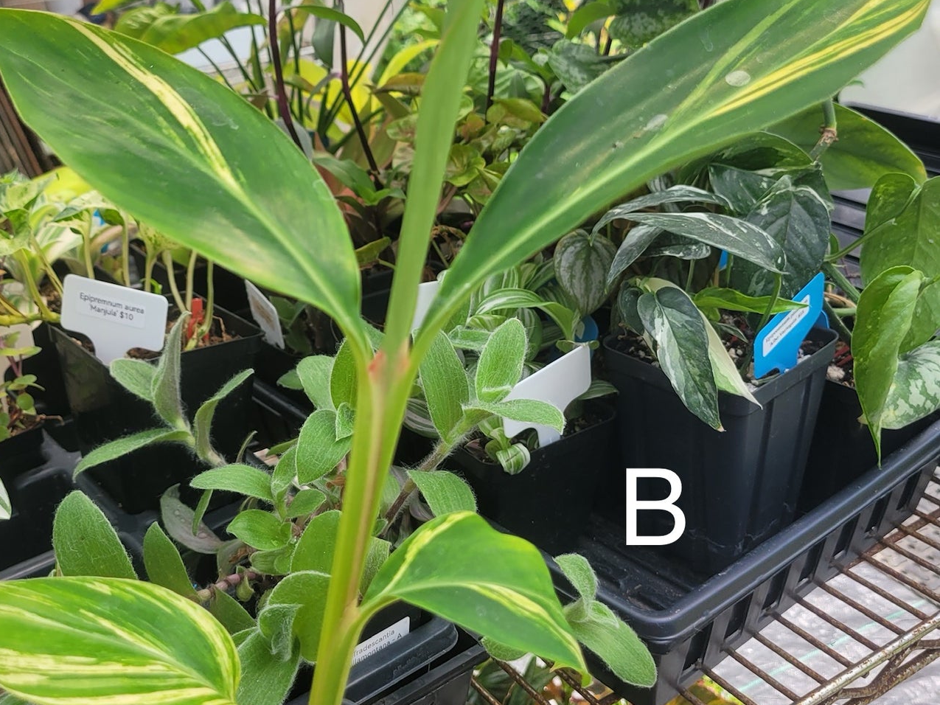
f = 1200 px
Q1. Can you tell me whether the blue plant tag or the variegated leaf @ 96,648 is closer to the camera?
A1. variegated leaf

